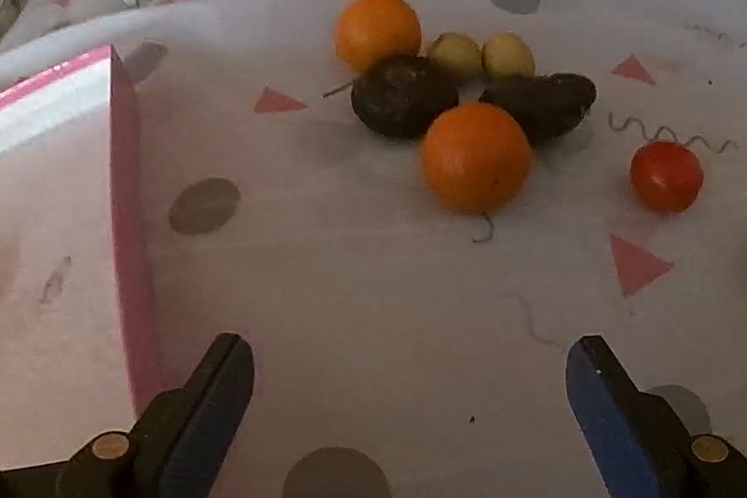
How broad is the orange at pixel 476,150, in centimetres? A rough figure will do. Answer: Probably around 4 centimetres.
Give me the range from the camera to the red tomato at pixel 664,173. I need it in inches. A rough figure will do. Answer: It's roughly 7 inches from the lens.
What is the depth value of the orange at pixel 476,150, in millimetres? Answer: Close to 172 millimetres.
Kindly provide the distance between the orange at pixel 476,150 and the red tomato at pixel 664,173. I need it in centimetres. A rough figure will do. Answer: About 8 centimetres, straight-line.
